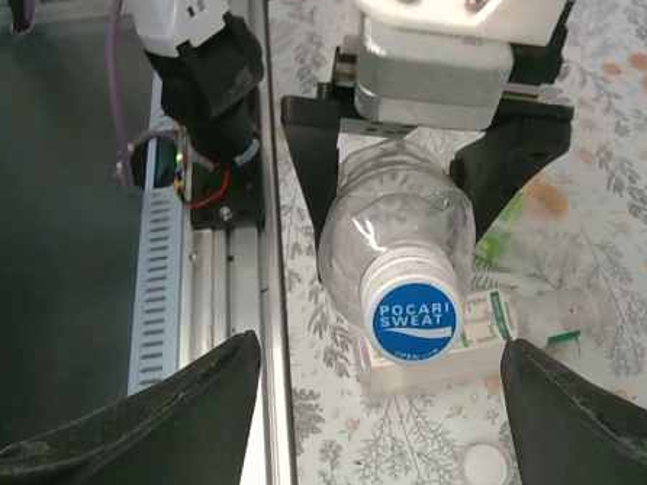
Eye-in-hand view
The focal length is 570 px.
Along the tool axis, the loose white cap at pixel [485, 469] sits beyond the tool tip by 8.5 cm.
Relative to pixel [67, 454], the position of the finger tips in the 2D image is higher.
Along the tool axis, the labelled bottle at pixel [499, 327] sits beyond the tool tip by 16.7 cm.
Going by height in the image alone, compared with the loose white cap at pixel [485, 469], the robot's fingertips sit higher.
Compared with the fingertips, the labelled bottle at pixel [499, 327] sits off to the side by 8.6 cm right.
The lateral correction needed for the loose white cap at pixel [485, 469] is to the right.
